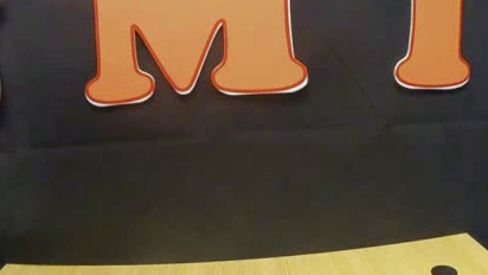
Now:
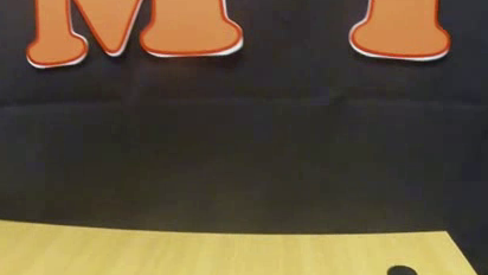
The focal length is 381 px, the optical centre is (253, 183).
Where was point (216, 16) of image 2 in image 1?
[284, 55]
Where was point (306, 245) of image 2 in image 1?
[357, 258]
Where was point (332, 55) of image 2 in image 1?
[378, 87]
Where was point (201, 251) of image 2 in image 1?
[265, 274]
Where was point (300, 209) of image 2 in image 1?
[349, 226]
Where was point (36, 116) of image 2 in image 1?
[87, 153]
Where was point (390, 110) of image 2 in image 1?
[424, 133]
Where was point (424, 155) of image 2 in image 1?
[451, 169]
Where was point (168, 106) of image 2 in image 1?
[233, 139]
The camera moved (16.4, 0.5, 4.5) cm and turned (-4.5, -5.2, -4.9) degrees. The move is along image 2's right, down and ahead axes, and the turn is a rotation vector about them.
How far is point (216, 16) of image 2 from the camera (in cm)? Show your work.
Match in image 1: (284, 55)
Lens distortion: too large to triangulate
Depth by eye: about 49.0 cm
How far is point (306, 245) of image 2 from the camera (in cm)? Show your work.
Match in image 1: (357, 258)
Lens distortion: too large to triangulate
Depth by eye: about 66.9 cm
